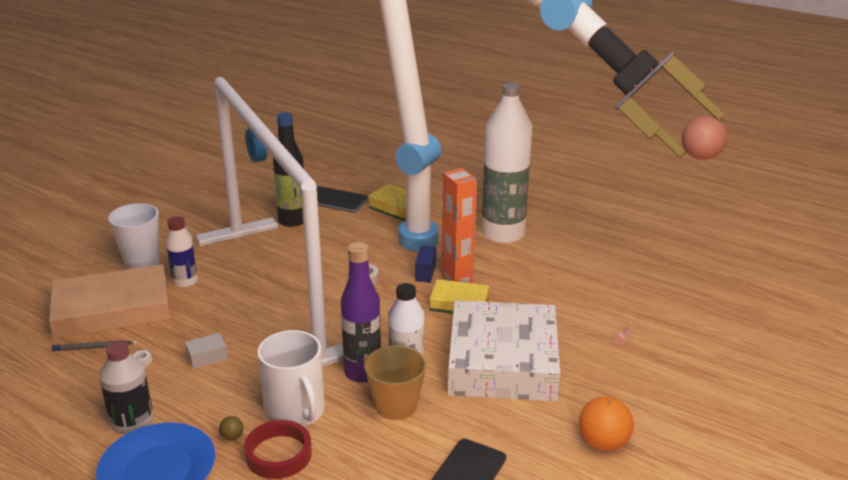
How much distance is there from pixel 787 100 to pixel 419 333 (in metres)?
1.511

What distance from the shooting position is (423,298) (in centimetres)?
165.1

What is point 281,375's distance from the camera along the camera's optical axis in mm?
1310

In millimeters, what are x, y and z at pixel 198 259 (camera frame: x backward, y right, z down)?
(-1761, -431, 37)

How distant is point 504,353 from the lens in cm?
142.5

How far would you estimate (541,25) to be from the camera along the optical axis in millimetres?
2995

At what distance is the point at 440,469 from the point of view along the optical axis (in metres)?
1.278

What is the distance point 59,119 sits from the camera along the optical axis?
7.638 feet

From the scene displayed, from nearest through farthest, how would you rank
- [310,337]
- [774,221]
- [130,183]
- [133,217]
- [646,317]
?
1. [310,337]
2. [646,317]
3. [133,217]
4. [774,221]
5. [130,183]

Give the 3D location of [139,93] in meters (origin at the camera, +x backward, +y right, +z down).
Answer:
(-2.479, -0.766, -0.395)

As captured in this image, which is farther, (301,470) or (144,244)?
(144,244)

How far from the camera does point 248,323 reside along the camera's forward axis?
1.584 m

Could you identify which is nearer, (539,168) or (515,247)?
(515,247)

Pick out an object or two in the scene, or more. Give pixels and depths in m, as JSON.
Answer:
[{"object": "bottle", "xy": [359, 315], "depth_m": 1.384}, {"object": "block", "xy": [425, 264], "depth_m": 1.675}]

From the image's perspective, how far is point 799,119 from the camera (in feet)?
7.700

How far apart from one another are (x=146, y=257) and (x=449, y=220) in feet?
1.868

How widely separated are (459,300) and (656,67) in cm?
50.7

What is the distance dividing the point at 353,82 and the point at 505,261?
99.3 cm
